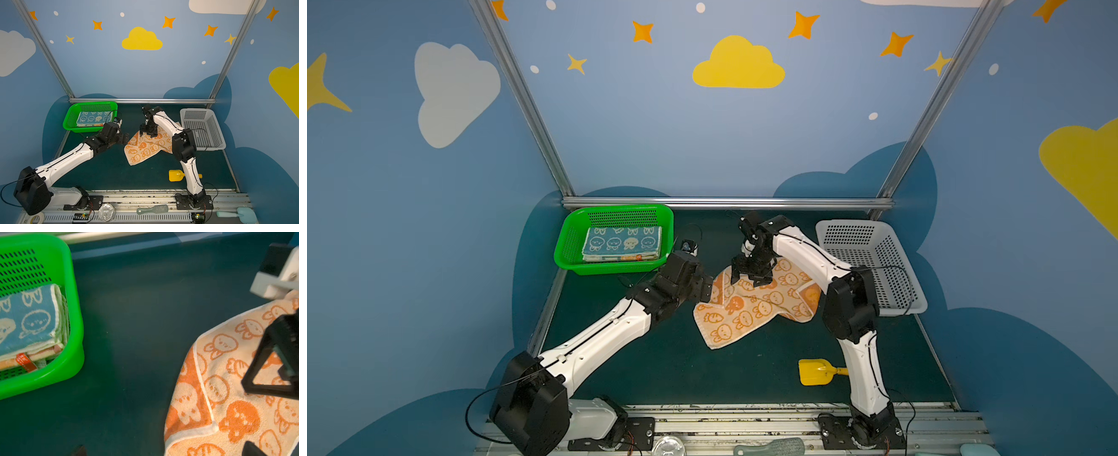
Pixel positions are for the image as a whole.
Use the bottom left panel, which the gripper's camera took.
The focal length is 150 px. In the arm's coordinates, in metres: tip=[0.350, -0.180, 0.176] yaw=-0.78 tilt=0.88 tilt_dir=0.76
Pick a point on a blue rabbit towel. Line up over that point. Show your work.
Blue rabbit towel: pixel (0, 324)
Where the gripper would land: (159, 431)
Offset right in the image ≈ -0.274 m
Offset up in the image ≈ 0.161 m
Image right, in the arm's axes = (cos(yaw), sin(yaw)) = (cos(-0.78), sin(-0.78)) = (0.711, -0.703)
Image up, in the arm's axes = (-sin(yaw), cos(yaw)) = (0.703, 0.711)
Move = offset right × image right + offset up × image up = -0.274 × (0.711, -0.703) + 0.161 × (0.703, 0.711) = (-0.082, 0.307) m
New position = tip + move = (0.350, -0.180) + (-0.082, 0.307) = (0.268, 0.127) m
Length of the move = √((-0.082)² + 0.307²) = 0.318 m
Lined up before moving (within 0.02 m)? 0.318 ≥ 0.02, so no
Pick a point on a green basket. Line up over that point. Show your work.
Green basket: pixel (74, 305)
Where the gripper would land: (159, 431)
Offset right in the image ≈ -0.122 m
Offset up in the image ≈ 0.156 m
Image right, in the arm's axes = (cos(yaw), sin(yaw)) = (cos(-0.78), sin(-0.78)) = (0.711, -0.703)
Image up, in the arm's axes = (-sin(yaw), cos(yaw)) = (0.703, 0.711)
Move = offset right × image right + offset up × image up = -0.122 × (0.711, -0.703) + 0.156 × (0.703, 0.711) = (0.023, 0.197) m
New position = tip + move = (0.350, -0.180) + (0.023, 0.197) = (0.373, 0.017) m
Length of the move = √(0.023² + 0.197²) = 0.198 m
Lined up before moving (within 0.02 m)? 0.198 ≥ 0.02, so no
